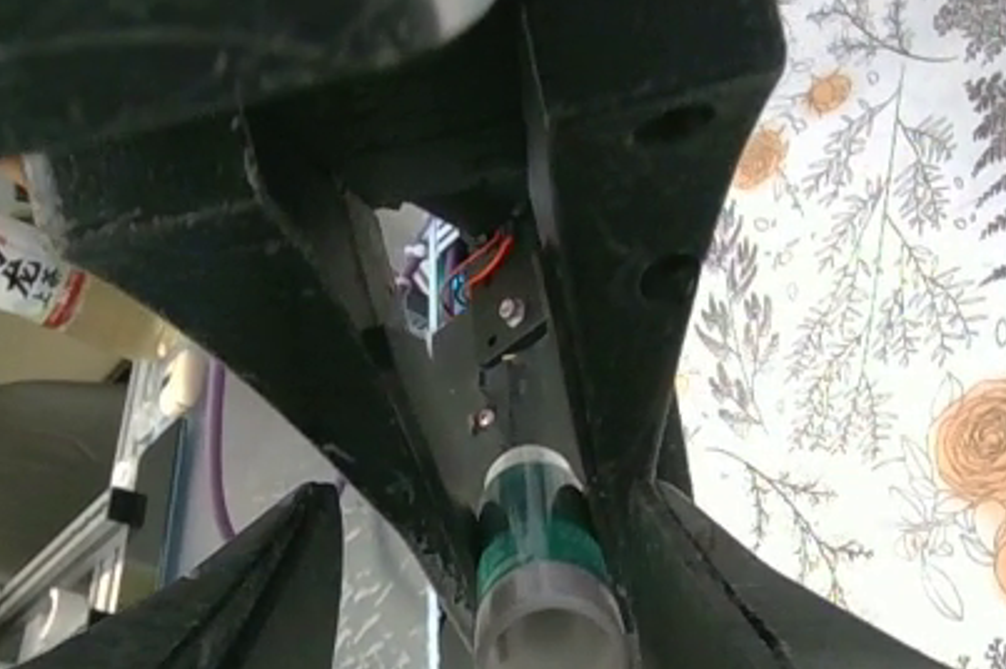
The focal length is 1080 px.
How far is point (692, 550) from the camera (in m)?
0.112
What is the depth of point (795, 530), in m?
0.373
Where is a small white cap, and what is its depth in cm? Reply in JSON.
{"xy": [547, 642], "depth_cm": 13.4}
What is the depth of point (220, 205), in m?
0.096
